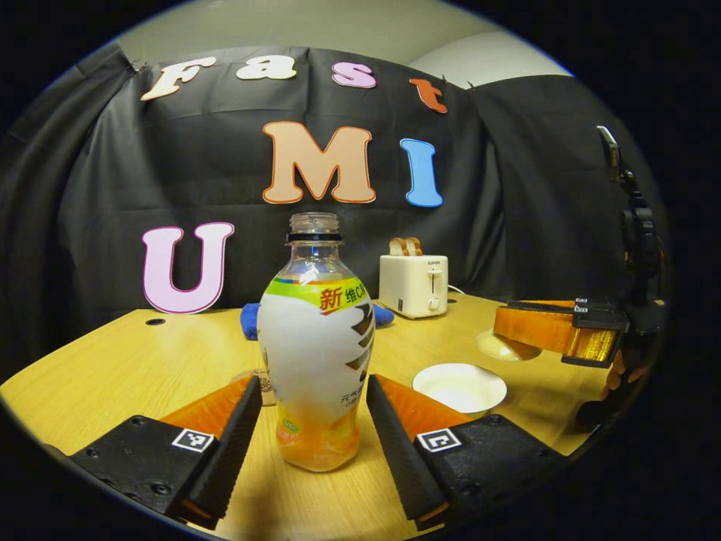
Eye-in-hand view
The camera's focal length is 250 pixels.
**What depth would a depth sensor at the camera report for point (300, 286)?
(1) 28 centimetres (2) 18 centimetres (3) 46 centimetres (4) 11 centimetres**
4

**How far does the toaster at pixel (413, 285) lie from the point of view of this shot?
(1) 221 centimetres (2) 453 centimetres (3) 108 centimetres (4) 53 centimetres**
4

**Give me the depth of the table at pixel (136, 369).
(1) 20 centimetres (2) 11 centimetres**
1

**Are the camera and point (125, 315) separated by more than 30 centimetres?
(1) No (2) Yes**
2

**camera to point (291, 120) distance pls
(1) 62 centimetres (2) 129 centimetres (3) 553 centimetres (4) 267 centimetres**
1

